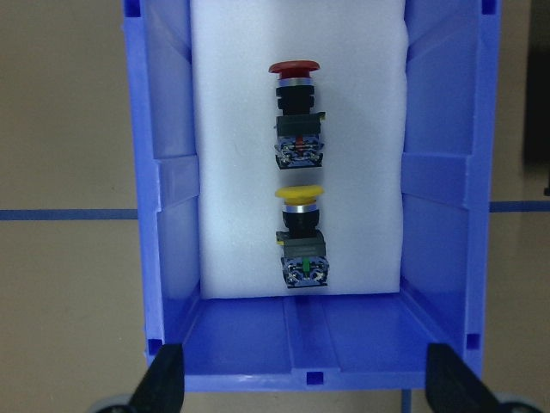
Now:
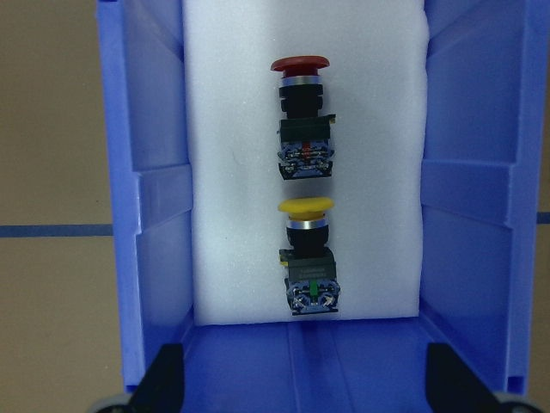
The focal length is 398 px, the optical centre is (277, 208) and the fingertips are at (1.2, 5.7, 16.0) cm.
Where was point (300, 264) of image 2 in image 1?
[294, 243]
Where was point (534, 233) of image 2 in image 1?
[487, 215]
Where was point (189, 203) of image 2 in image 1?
[196, 189]
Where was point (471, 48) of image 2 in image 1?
[441, 56]
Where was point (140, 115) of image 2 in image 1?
[159, 112]
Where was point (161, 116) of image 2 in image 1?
[174, 112]
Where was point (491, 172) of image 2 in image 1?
[454, 163]
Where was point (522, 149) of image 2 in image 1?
[476, 143]
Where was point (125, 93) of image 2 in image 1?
[148, 93]
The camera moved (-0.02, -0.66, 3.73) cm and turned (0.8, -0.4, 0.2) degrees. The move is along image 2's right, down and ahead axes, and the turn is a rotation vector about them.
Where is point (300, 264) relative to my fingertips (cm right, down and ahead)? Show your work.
Match in image 1: (294, 243)
Lens distortion: small
With the camera's turn undone = (294, 243) rotated by (-0.8, 0.4, -0.2) degrees = (297, 249)
Parallax in y = 249 - 264 = -15 px
Pixels from centre = 249 - 208 = 41 px
Depth = (focal length * move down - pixels from centre * move ahead) / parallax = (398 * (-0.66) - 41 * 3.73) / (-15) = (-262.68 - 152.93) / (-15) = -415.61 / (-15) = 27.7 cm
Right of the camera = (x - centre x) * depth / focal length = (300 - 277) * 27.7 / 398 = 1.6 cm
Down from the camera = (y - centre y) * depth / focal length = (264 - 208) * 27.7 / 398 = 3.9 cm
Offset = (right, down, depth) - fingertips = (1.6, 3.9, 27.7) - (1.2, 5.7, 16.0) = (0.4, -1.8, 11.7) cm
Between the fingers? no
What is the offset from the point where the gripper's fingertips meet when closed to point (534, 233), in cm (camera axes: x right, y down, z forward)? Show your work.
Match in image 1: (487, 215)
Lens distortion: small
With the camera's turn undone = (487, 215) rotated by (-0.8, 0.4, -0.2) degrees = (491, 220)
Parallax in x = 491 - 534 = -43 px
Pixels from centre = 491 - 277 = 214 px
Depth = (focal length * move right - pixels from centre * move ahead) / parallax = (398 * (-0.02) - 214 * 3.73) / (-43) = (-7.96 - 798.22) / (-43) = -806.18 / (-43) = 18.7 cm
Right of the camera = (x - centre x) * depth / focal length = (534 - 277) * 18.7 / 398 = 12.1 cm
Down from the camera = (y - centre y) * depth / focal length = (233 - 208) * 18.7 / 398 = 1.2 cm
Offset = (right, down, depth) - fingertips = (12.1, 1.2, 18.7) - (1.2, 5.7, 16.0) = (10.9, -4.5, 2.7) cm
Between the fingers? no
